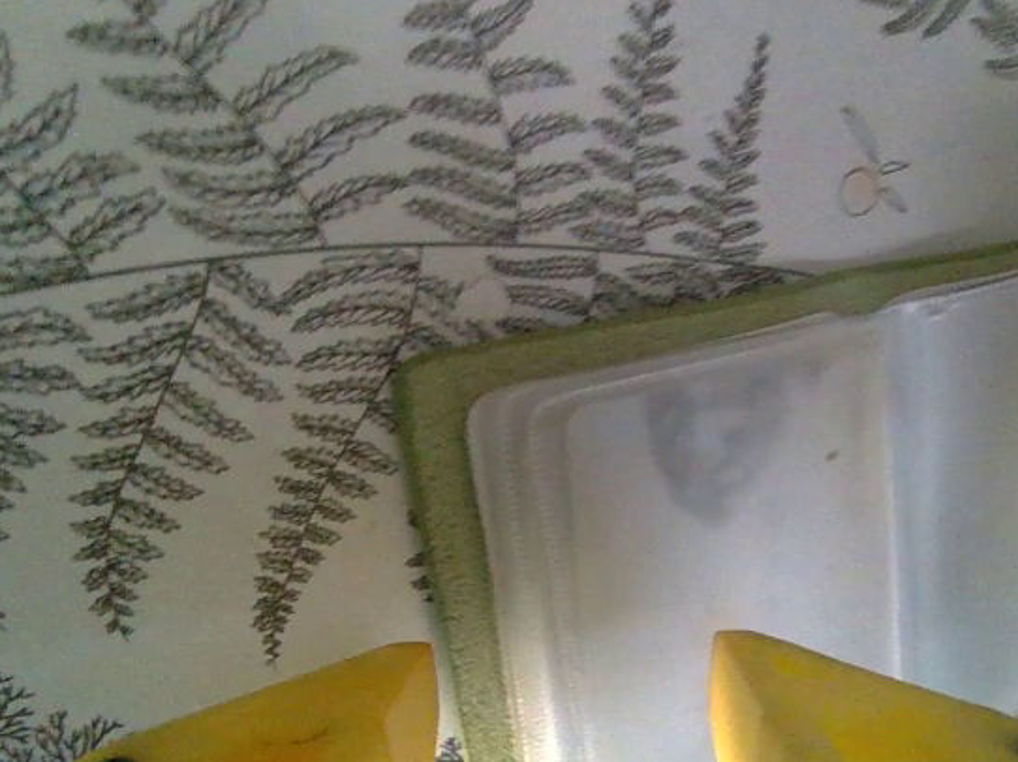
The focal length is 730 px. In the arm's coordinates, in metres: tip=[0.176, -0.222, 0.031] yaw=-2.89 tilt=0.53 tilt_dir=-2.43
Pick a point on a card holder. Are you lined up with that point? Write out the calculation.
Card holder: pixel (446, 554)
Going straight down, the gripper lands at: (544, 640)
Gap right in the image ≈ -0.011 m
Gap up in the image ≈ 0.012 m
Image right, in the arm's axes = (cos(yaw), sin(yaw)) = (cos(-2.89), sin(-2.89)) = (-0.969, -0.249)
Image up, in the arm's axes = (-sin(yaw), cos(yaw)) = (0.249, -0.969)
Move = gap right · image right + gap up · image up = -0.011 · (-0.969, -0.249) + 0.012 · (0.249, -0.969) = (0.014, -0.009) m
Target = tip + move = (0.176, -0.222) + (0.014, -0.009) = (0.190, -0.231) m
Distance to move = √(0.014² + (-0.009)²) = 0.017 m
Lined up (within 0.02 m)? 0.017 < 0.02, so yes
